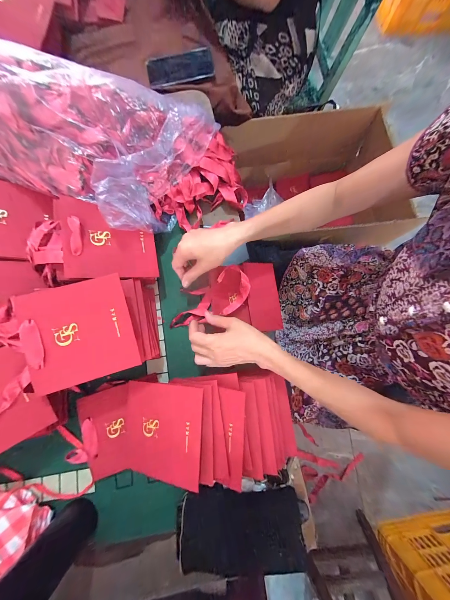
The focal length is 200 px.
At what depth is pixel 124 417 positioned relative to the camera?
37.0 centimetres

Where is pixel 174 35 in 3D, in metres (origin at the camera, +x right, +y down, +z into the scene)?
(-0.117, -0.616, 0.476)

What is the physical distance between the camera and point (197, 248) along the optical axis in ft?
1.056

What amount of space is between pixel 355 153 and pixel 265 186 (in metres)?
0.323

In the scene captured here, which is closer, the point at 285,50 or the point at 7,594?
the point at 7,594

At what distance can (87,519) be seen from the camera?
1.109ft

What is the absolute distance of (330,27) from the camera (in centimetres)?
64.8

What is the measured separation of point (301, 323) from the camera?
0.509 meters

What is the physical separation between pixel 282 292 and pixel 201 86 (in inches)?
20.76

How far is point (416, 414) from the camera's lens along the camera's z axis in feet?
0.882

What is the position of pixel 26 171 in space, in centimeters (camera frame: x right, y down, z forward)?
(-32.2, -20.8, 33.2)

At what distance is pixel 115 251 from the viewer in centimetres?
35.1

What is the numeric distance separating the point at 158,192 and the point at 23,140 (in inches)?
7.77

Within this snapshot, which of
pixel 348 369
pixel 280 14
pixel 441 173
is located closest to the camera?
pixel 441 173

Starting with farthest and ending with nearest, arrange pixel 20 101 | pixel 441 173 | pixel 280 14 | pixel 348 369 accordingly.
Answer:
1. pixel 280 14
2. pixel 348 369
3. pixel 20 101
4. pixel 441 173

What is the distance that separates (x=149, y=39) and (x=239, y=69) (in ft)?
0.842

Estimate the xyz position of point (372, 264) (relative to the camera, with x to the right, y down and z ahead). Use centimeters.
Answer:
(31.6, -7.6, 43.8)

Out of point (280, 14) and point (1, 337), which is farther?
point (280, 14)

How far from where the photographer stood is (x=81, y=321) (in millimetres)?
296

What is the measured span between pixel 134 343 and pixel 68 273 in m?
0.146

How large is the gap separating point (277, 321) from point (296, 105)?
2.813 feet

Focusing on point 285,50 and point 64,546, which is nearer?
point 64,546

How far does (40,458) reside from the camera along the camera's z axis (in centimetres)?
36.8
